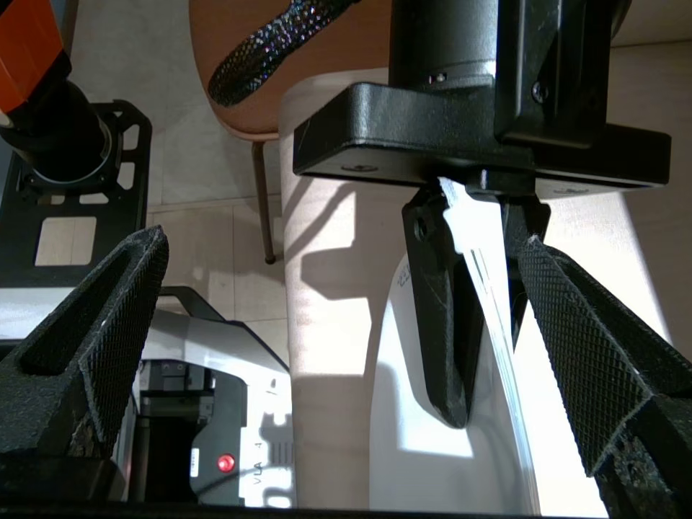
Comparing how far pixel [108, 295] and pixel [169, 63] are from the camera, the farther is pixel [169, 63].
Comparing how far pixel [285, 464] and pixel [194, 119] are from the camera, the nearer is pixel [285, 464].
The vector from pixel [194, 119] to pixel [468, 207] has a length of 53.1 inches.
